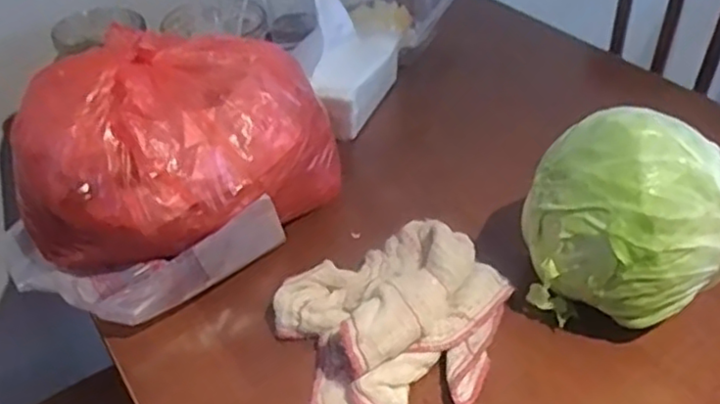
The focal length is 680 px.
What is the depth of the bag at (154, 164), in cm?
50.7
